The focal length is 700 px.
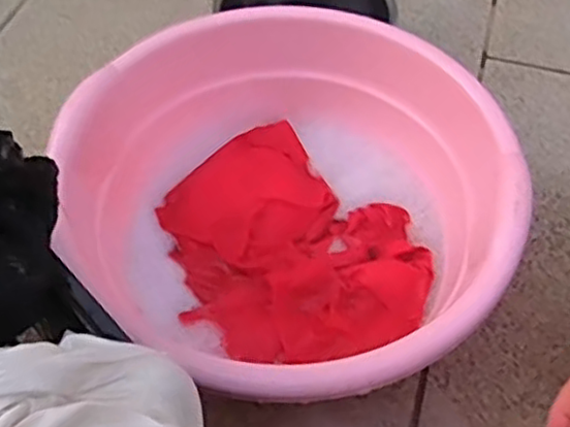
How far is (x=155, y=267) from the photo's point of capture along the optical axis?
667 mm

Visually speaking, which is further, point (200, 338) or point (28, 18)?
point (28, 18)

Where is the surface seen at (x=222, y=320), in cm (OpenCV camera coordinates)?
(-5.5, 9.4, 62.6)

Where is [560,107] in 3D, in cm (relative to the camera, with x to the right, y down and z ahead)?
(33.5, -12.9, 84.6)

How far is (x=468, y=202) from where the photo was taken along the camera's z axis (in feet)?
2.150

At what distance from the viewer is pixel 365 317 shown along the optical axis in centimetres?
63.7

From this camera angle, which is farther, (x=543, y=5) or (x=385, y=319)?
(x=543, y=5)

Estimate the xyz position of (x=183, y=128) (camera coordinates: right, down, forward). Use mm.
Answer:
(-103, -86, 713)

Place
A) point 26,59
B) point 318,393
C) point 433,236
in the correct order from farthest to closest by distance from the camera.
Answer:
point 26,59 > point 433,236 > point 318,393

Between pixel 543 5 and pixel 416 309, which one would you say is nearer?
pixel 416 309

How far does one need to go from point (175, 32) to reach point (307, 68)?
135mm

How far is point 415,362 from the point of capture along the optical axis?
491 millimetres

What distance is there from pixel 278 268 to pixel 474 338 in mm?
195

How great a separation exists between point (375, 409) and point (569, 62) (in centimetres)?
55.5

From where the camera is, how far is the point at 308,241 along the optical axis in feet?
2.228

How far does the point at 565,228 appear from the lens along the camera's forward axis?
2.413ft

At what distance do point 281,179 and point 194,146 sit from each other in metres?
0.098

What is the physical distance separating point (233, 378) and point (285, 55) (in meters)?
0.343

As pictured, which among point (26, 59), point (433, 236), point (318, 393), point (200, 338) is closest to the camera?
point (318, 393)

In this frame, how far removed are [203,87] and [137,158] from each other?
95 millimetres

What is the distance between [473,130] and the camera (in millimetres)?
644

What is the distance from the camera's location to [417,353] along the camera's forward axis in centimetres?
49.1

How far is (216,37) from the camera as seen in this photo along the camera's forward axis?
66.9 centimetres
